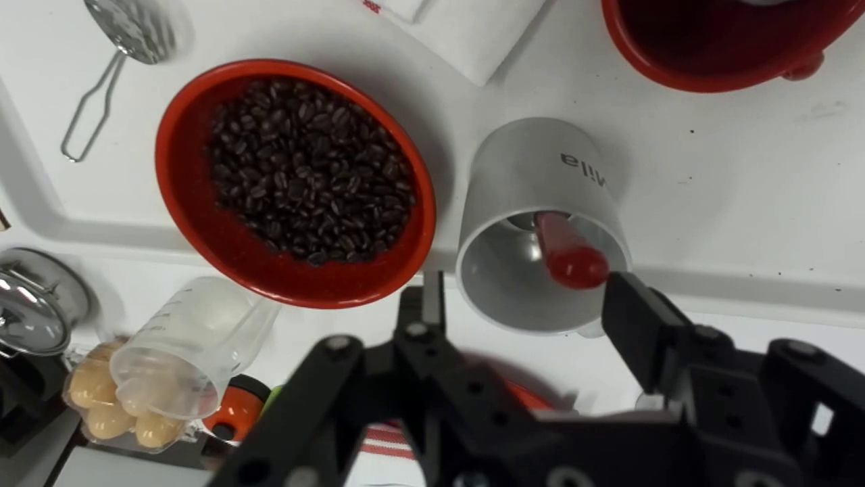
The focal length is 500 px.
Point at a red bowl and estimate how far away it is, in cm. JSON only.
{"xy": [334, 286], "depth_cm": 33.3}
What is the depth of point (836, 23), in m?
0.17
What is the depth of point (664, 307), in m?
0.14
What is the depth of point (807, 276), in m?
0.32
